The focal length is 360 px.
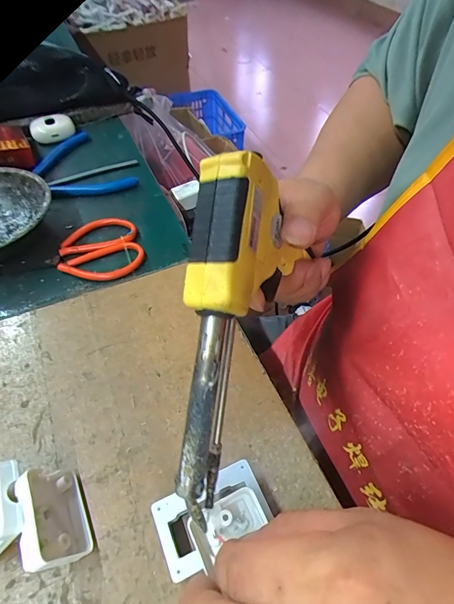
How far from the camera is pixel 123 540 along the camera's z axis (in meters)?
0.21

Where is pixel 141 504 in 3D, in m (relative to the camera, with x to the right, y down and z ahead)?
(-0.052, 0.123, 0.217)

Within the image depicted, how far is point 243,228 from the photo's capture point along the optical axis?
0.17 m

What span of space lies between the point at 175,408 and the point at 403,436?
0.484 feet

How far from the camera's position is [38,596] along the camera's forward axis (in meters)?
0.19

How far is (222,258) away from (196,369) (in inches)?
2.14

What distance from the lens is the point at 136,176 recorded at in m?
0.41

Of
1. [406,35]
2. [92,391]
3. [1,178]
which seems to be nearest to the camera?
[92,391]

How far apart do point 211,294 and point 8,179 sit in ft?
1.05

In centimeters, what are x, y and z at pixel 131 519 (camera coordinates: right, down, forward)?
(-5.6, 12.9, 21.2)

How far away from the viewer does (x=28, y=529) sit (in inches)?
7.11

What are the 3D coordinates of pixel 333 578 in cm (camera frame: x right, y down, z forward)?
(3.4, 8.9, 11.5)

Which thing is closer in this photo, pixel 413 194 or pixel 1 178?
pixel 413 194

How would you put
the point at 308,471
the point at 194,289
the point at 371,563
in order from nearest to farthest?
the point at 371,563 → the point at 194,289 → the point at 308,471

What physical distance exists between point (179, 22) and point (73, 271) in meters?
1.57

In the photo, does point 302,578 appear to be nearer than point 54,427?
Yes

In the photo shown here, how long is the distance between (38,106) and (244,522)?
522 millimetres

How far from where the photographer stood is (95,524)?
210mm

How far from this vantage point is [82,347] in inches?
11.14

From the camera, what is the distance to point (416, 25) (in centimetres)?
27.6

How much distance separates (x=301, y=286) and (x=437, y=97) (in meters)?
0.15

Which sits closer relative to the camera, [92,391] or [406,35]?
[92,391]

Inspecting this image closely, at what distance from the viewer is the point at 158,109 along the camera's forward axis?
545mm
